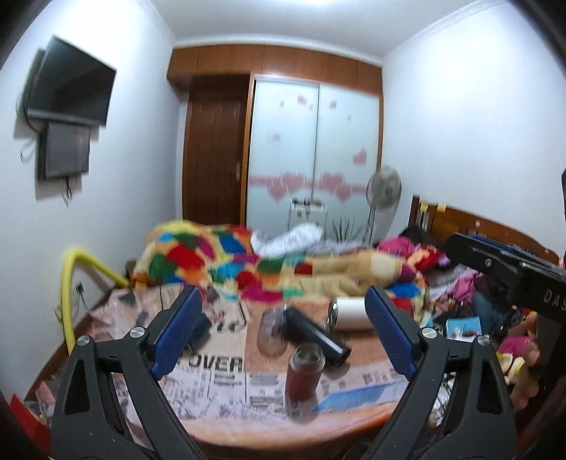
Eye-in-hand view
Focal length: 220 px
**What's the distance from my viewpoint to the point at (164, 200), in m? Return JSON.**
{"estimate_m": 2.4}

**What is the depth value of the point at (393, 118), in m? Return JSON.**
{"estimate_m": 2.0}

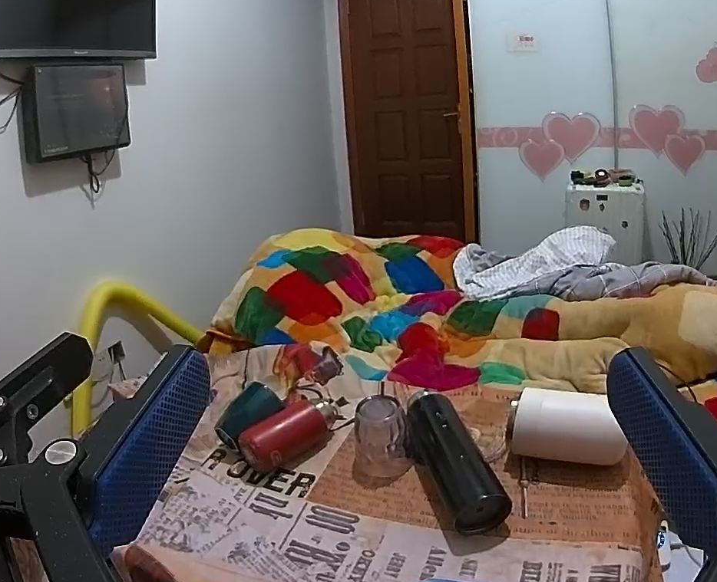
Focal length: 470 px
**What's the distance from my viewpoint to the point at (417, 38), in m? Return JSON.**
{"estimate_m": 2.7}

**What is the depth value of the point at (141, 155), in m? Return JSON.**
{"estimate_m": 1.6}

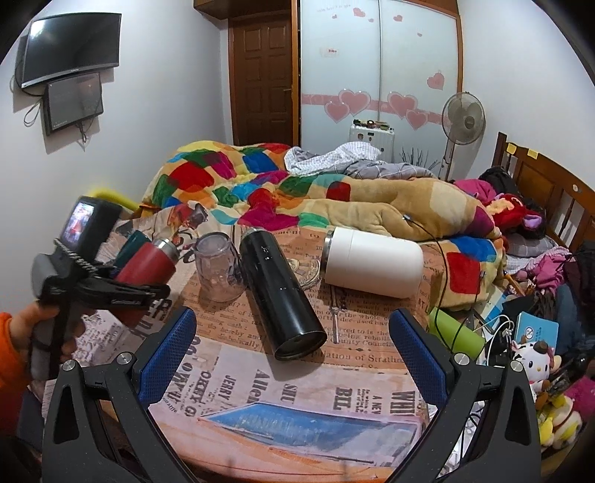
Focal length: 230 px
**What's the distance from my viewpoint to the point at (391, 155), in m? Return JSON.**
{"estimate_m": 1.6}

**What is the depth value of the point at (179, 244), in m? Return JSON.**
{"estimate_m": 0.5}

